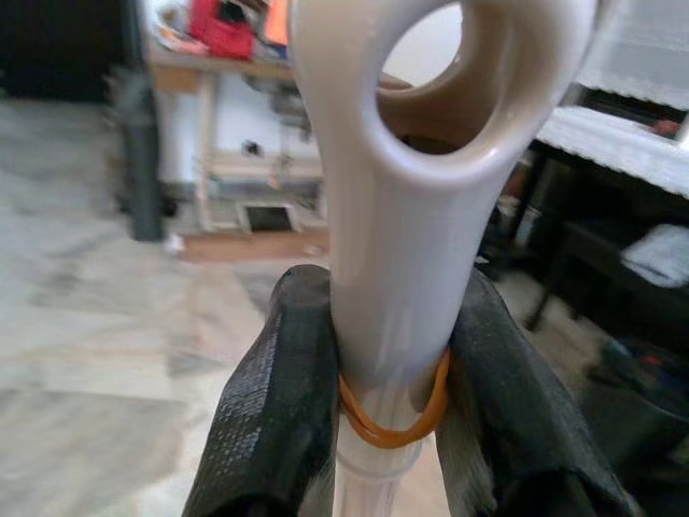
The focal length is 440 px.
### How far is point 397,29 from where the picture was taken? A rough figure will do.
6 cm

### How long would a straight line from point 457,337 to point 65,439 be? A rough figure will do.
115 cm

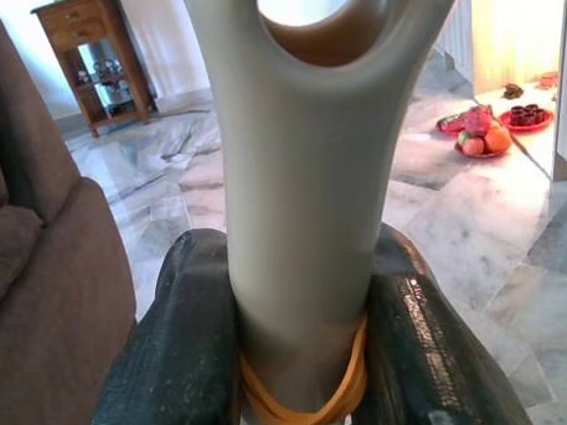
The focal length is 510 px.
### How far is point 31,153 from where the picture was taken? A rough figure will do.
86 cm

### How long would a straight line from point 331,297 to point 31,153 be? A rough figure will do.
92 cm

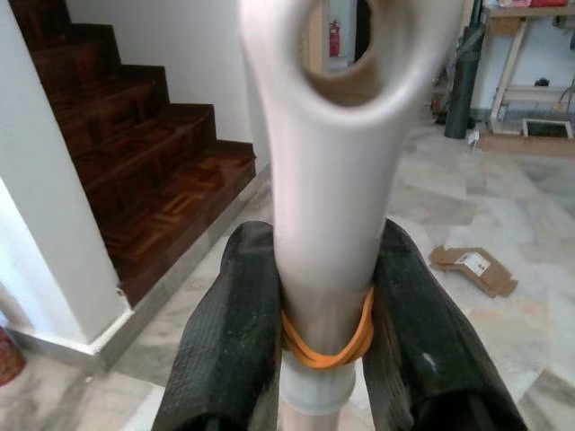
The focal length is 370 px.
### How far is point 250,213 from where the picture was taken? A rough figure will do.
155 cm

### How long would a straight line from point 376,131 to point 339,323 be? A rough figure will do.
4 cm

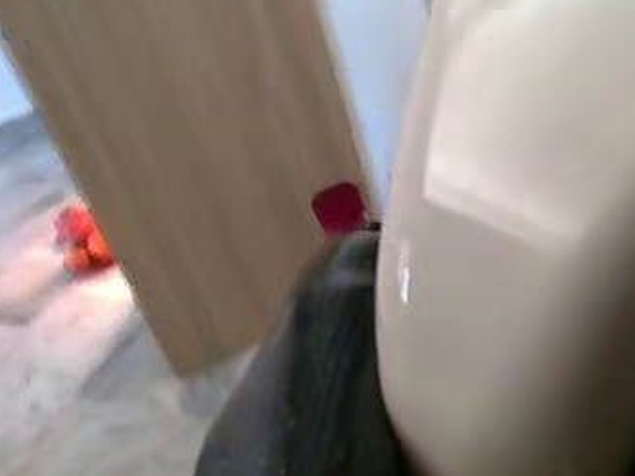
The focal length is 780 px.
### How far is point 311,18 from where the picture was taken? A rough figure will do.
119 cm

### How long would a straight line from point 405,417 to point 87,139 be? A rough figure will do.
117 cm

